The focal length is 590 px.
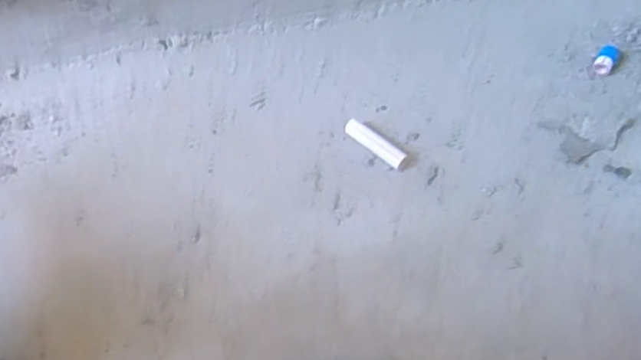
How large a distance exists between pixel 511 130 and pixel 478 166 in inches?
2.58

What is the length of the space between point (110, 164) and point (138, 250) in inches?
4.89

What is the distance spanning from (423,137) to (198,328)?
0.326 metres

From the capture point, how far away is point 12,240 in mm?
664

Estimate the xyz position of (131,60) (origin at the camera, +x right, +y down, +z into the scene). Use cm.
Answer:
(-23.5, -14.8, 73.7)

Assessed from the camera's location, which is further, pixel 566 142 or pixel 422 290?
pixel 566 142

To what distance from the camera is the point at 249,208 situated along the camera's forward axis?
2.134ft

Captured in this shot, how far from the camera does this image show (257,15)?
2.348 feet

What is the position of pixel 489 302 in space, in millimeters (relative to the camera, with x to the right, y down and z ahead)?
(162, 117, 567)

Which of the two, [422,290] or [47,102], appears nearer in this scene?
[422,290]

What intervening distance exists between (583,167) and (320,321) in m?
0.331

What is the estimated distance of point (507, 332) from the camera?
1.797 ft

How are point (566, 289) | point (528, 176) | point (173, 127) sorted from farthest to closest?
point (173, 127), point (528, 176), point (566, 289)

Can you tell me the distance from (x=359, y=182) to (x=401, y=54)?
7.41 inches

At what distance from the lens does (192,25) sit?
2.336 feet

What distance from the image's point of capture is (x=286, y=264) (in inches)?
23.98

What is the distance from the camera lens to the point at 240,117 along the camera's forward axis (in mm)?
714

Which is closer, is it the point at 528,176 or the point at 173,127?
the point at 528,176

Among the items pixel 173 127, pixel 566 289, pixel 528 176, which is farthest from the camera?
pixel 173 127

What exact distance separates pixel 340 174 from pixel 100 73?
0.329 m

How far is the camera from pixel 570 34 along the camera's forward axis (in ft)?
2.425

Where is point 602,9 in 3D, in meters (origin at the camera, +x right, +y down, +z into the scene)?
(0.354, -0.214, 0.746)

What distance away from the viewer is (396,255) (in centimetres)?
60.5
